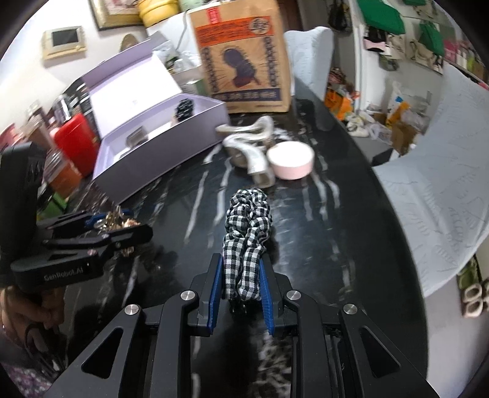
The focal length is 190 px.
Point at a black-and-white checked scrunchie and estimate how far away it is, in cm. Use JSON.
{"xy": [248, 217], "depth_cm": 13.1}
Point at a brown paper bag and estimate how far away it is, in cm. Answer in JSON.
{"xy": [233, 76], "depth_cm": 28.4}
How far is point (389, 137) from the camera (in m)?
1.26
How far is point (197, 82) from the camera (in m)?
0.40
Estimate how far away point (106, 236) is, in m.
0.12
